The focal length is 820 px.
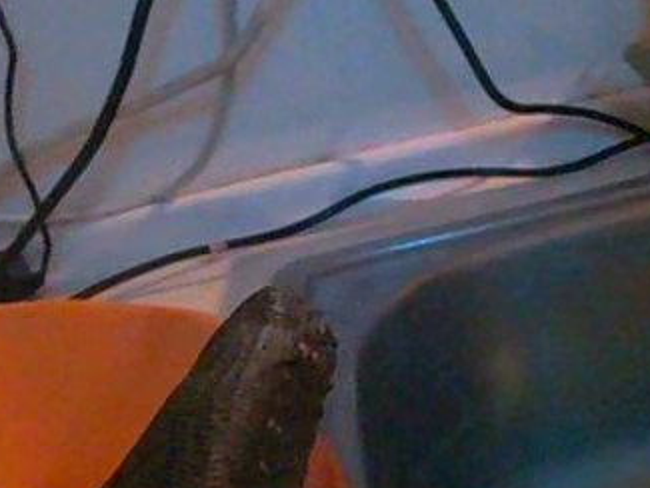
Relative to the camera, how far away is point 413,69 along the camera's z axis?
19.17 inches

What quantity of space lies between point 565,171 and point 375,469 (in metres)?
0.27

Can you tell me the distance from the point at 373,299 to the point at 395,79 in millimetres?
156

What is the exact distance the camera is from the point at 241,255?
49.1cm

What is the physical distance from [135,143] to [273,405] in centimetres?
43.2

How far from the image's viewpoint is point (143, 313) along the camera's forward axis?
10.99 inches

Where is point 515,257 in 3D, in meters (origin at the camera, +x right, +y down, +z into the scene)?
(0.101, 0.007, 0.420)

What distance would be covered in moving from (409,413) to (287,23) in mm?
235

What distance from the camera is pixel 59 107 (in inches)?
18.45

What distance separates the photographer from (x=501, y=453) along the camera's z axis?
0.42 metres

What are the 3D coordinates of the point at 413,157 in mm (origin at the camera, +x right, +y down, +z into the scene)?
(55, -53, 500)

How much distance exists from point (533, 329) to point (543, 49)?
0.573 ft

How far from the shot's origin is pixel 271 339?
0.280 feet

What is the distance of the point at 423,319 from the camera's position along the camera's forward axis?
398 mm

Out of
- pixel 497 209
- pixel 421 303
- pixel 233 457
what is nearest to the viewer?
pixel 233 457

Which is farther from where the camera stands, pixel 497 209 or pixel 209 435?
pixel 497 209

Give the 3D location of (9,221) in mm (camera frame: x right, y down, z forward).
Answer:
(-180, -12, 489)

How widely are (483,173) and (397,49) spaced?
90mm

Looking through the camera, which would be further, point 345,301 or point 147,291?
point 147,291

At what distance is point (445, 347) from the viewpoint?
40.2 cm

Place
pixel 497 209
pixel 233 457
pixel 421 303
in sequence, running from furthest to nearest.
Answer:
pixel 497 209, pixel 421 303, pixel 233 457

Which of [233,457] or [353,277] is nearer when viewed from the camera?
[233,457]

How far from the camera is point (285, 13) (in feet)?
1.54
